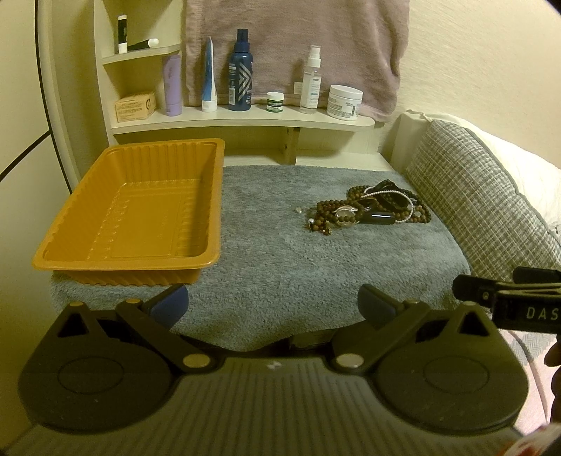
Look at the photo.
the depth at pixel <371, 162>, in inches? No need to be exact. It's about 21 in away.
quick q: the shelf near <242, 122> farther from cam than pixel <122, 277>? yes
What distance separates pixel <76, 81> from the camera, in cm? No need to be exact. Its depth is about 35 cm.
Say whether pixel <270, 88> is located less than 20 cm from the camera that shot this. no
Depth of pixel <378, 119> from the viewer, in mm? About 493 mm.
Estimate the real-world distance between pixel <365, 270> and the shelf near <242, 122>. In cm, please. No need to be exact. Straight line: 30 cm.
